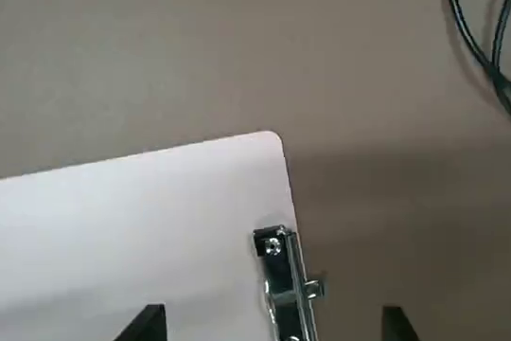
I want to know how far the small metal clip is from the camera. (in inches) Tell me briefly.
=> Looks like 9.7 in.
